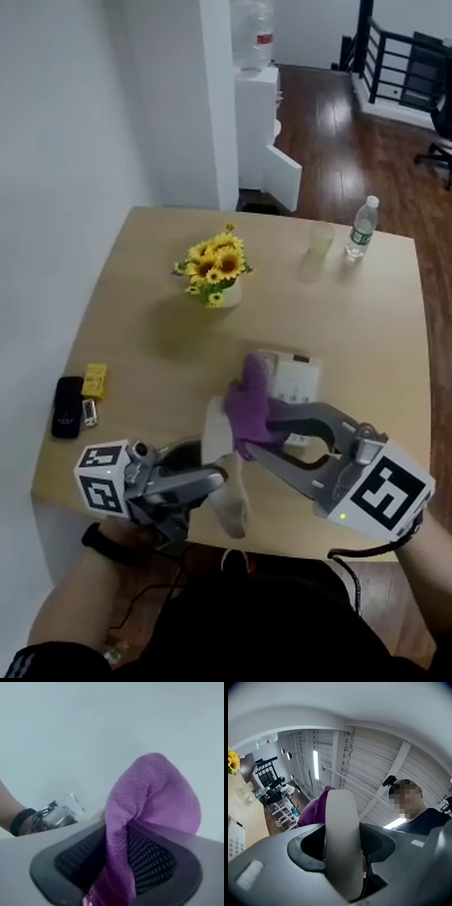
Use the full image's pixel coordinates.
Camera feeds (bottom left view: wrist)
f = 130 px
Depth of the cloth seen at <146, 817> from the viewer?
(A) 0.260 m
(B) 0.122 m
B
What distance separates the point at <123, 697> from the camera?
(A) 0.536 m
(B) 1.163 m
A
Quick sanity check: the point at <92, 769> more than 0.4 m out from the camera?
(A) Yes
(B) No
A
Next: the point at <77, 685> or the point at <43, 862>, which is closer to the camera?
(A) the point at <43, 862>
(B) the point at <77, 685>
A
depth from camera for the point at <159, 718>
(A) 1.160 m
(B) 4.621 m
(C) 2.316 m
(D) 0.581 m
D
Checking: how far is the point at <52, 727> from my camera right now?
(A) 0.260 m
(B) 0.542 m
B
